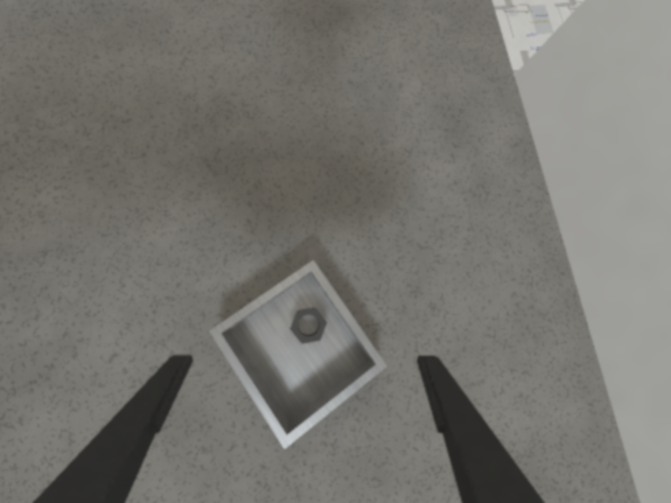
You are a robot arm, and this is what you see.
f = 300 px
What depth would a depth sensor at the camera report for the tray at (291, 366), in centimetres?
Answer: approximately 23.9 centimetres
Find the difference in distance from the camera, pixel (632, 112) versus the nut at (308, 338). Measure in centimetres.
Answer: approximately 19.8 centimetres
Taking depth into account, what's the distance between the nut at (308, 338) and the tray at (291, 366), in centimetres?
Answer: approximately 3.0 centimetres
Relative to pixel (168, 305), how far back does pixel (388, 170) sit, in centimetres?
Answer: approximately 4.0 centimetres
Can you tell how far pixel (67, 115) is from the camera, in centimetres?
Answer: approximately 25.5 centimetres
Would pixel (111, 197) be more than 40 centimetres from the camera in this shot? (yes/no)
Answer: no
